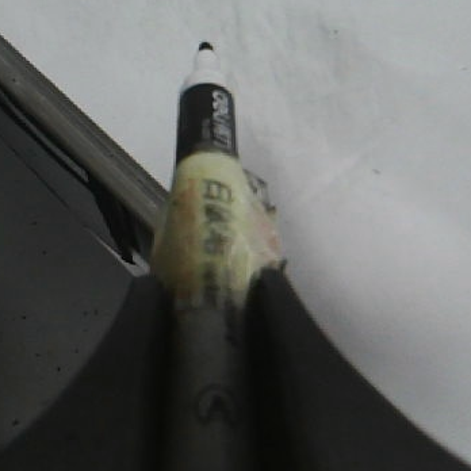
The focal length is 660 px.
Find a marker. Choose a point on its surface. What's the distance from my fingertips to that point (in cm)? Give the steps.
Where the fingertips would meet: at (208, 324), depth ≈ 11.7 cm
Marker: at (215, 238), depth ≈ 11.9 cm
Forward = object depth − fingertip depth = 11.9 − 11.7 = 0.2 cm
Right of the fingertips ≈ 0.1 cm
Down from the fingertips ≈ -1.5 cm
Distance = √(forward² + right² + down²) = √(0.2² + 0.1² + (-1.5)²) = 1.5 cm
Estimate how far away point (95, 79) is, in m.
0.304
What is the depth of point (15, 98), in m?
0.333
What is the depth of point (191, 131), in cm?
14.8
